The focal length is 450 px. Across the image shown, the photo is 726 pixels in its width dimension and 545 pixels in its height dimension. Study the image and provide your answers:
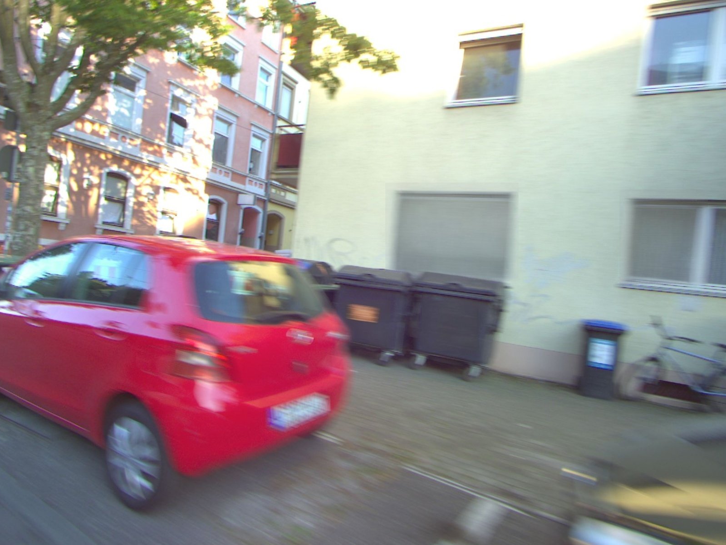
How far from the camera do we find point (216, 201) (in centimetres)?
2245

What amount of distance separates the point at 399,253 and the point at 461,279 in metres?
1.85

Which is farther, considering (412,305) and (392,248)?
(392,248)

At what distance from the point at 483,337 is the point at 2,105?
8396 millimetres

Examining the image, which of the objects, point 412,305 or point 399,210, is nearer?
point 412,305

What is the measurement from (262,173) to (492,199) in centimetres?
1945

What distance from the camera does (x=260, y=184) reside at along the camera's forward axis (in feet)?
81.3

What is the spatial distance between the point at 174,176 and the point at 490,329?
17747 millimetres

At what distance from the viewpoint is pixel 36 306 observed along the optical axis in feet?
10.2

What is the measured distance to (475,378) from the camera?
6.41m

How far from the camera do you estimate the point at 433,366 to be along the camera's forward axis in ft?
24.2

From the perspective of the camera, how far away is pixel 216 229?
22.6 metres

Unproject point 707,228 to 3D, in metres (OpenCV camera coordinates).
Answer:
(4.88, -0.59, 6.40)

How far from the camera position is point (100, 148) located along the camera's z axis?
668 inches

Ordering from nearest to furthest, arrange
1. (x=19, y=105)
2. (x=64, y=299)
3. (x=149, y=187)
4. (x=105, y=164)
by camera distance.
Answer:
1. (x=64, y=299)
2. (x=19, y=105)
3. (x=105, y=164)
4. (x=149, y=187)

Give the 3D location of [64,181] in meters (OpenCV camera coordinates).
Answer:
(-10.77, -3.14, 16.14)

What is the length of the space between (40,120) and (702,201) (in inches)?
383

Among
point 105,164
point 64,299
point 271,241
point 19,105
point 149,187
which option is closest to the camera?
point 64,299

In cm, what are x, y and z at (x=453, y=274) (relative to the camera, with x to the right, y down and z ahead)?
(160, 4, 785)

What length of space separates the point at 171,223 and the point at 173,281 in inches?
785

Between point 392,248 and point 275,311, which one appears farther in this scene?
point 392,248

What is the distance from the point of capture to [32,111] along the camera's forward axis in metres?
6.67

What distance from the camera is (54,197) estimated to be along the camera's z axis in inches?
638
